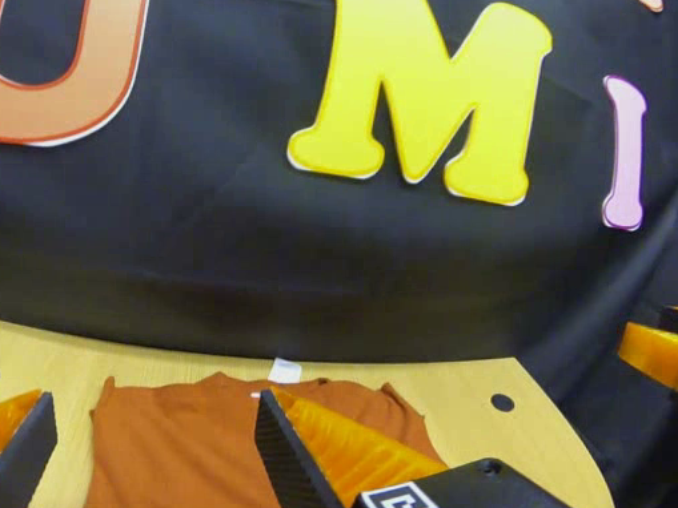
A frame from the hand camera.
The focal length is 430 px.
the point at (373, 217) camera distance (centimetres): 53.3
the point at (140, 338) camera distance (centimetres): 54.7
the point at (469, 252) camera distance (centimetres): 60.9
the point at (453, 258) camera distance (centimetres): 60.5
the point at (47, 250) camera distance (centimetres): 43.0
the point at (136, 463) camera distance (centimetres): 38.2
